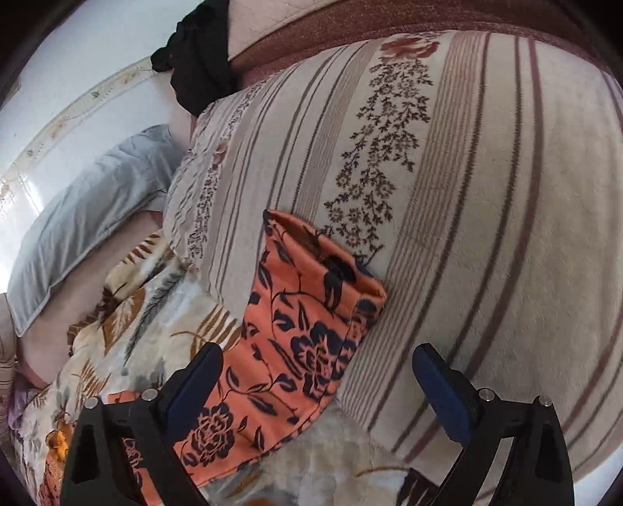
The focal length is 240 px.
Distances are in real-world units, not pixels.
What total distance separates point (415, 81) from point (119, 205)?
1.741 feet

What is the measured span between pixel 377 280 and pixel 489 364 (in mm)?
77

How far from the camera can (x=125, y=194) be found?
0.354 m

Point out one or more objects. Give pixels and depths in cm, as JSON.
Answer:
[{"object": "striped bolster", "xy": [487, 195], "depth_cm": 8.8}]

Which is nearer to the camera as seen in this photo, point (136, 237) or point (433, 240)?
point (433, 240)

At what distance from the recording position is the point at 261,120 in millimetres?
224

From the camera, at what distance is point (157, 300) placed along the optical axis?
38.3cm

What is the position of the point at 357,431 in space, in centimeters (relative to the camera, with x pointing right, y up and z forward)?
(3.6, -13.6, 17.1)

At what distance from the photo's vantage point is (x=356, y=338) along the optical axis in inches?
5.40

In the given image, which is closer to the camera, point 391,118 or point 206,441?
point 391,118

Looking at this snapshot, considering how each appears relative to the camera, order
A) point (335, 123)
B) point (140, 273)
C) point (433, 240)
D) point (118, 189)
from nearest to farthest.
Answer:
point (433, 240)
point (335, 123)
point (118, 189)
point (140, 273)

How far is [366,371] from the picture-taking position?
0.138 meters

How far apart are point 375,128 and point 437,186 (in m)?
0.058

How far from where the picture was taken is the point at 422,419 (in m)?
0.112

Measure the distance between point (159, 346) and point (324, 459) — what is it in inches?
11.68

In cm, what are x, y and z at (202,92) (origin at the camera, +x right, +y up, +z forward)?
(-25.3, 40.4, 37.4)

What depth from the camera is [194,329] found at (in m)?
0.309

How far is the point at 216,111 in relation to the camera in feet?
1.171
